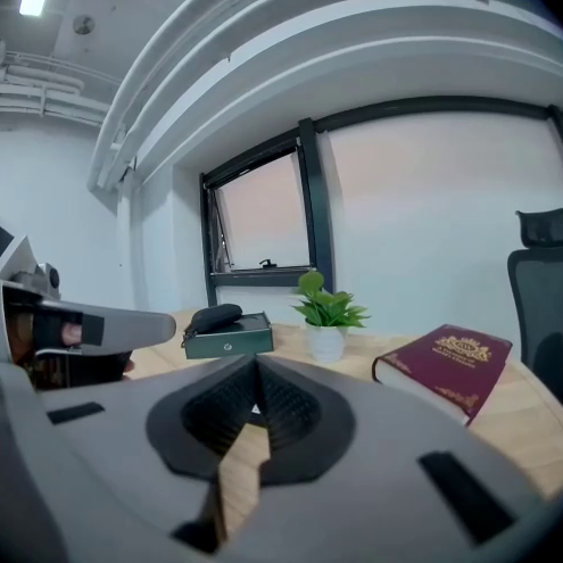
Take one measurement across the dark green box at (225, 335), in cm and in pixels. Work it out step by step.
Physical span ≈ 22.8 cm
Edge pixels: (186, 340), (271, 331)
Span in the image = √((271 - 186)² + (340 - 331)²) = 85 px
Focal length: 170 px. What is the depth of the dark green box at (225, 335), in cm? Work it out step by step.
Depth = focal length × physical span / span in the image = 170 × 22.8 / 85 = 45.6 cm
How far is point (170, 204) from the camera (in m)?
1.113
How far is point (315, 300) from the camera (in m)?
0.381
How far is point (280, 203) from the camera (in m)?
1.072
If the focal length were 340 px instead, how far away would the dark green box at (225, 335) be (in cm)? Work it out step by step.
Depth = focal length × physical span / span in the image = 340 × 22.8 / 85 = 91.2 cm
